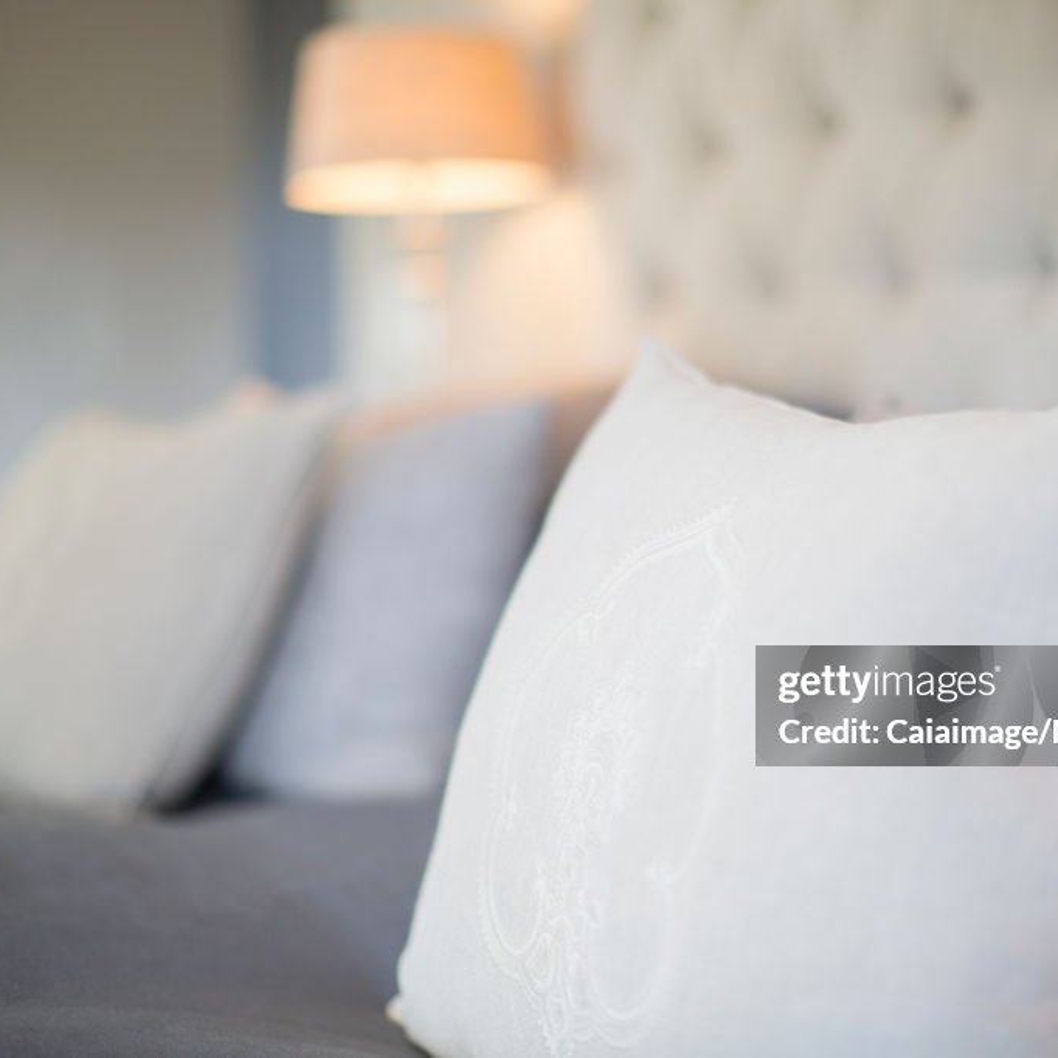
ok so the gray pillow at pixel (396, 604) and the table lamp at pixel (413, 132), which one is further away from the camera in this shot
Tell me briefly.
Farther: the table lamp
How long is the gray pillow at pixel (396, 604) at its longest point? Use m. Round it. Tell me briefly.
0.4 m, roughly.
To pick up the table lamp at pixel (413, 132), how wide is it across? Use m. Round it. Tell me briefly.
0.3 m
